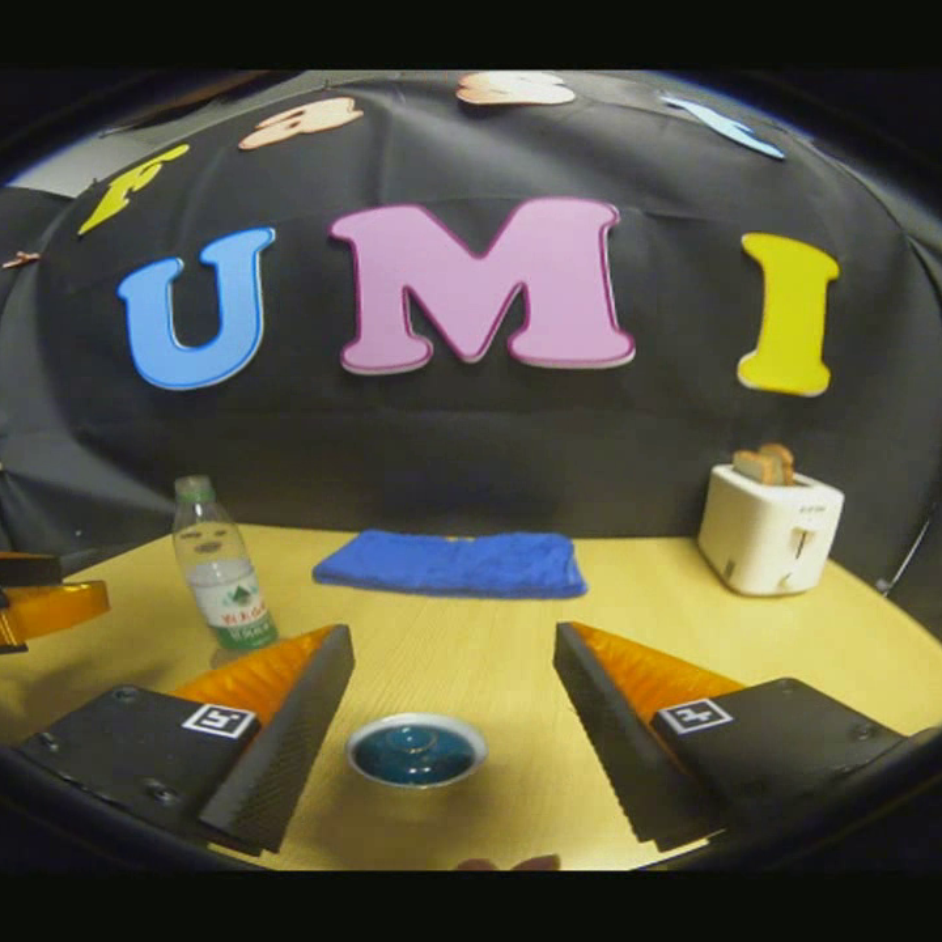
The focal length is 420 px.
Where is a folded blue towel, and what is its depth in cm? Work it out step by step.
Location: (448, 563)
Endpoints: (319, 563), (577, 567)
Span in the image = √((577 − 319)² + (567 − 563)²) = 258 px
Actual span ≈ 35.5 cm
Distance = focal length × actual span / span in the image = 420 × 35.5 / 258 = 57.8 cm
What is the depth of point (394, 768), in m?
0.207
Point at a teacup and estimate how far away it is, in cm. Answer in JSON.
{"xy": [415, 752], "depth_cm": 21.8}
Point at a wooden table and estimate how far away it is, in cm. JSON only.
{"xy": [657, 615], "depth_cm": 42.0}
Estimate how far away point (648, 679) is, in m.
0.097
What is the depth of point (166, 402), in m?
0.622
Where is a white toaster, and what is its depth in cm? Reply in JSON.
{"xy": [768, 530], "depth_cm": 37.6}
